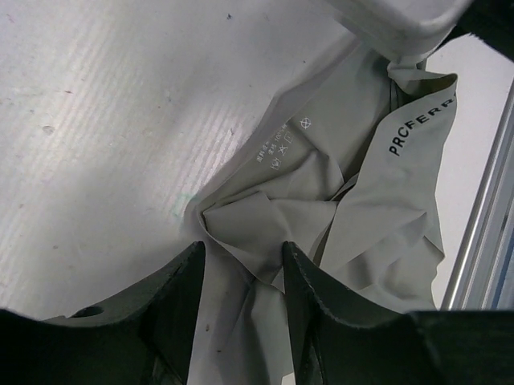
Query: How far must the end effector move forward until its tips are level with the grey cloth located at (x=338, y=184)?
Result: About 4.7 centimeters
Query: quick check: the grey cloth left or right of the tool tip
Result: Right
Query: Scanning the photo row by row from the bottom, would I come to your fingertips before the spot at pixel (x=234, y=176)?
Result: Yes
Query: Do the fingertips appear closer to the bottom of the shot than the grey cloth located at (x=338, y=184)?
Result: Yes
